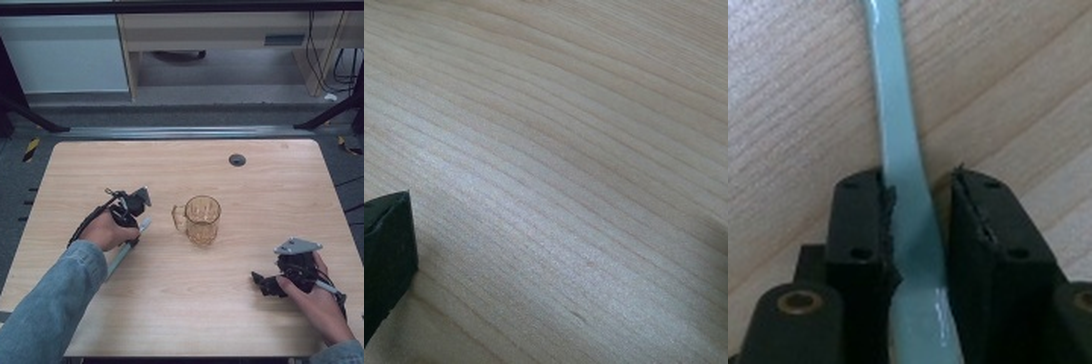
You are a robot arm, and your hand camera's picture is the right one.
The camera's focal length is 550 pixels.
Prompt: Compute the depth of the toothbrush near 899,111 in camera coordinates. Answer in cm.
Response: 10.2

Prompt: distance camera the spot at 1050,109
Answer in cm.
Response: 10.9

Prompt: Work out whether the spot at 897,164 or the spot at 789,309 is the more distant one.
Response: spot at 897,164

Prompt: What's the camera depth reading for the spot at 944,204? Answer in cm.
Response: 9.4

